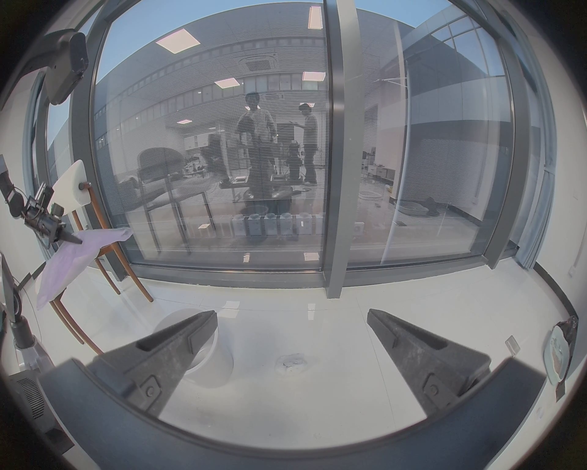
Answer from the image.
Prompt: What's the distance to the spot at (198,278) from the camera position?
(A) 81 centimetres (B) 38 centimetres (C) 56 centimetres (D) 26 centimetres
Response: A

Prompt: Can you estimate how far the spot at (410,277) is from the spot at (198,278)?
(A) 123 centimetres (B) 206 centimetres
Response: A

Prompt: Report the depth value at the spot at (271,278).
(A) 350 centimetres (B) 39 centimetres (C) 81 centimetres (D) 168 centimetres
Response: C

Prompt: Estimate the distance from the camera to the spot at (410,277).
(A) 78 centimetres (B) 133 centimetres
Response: A

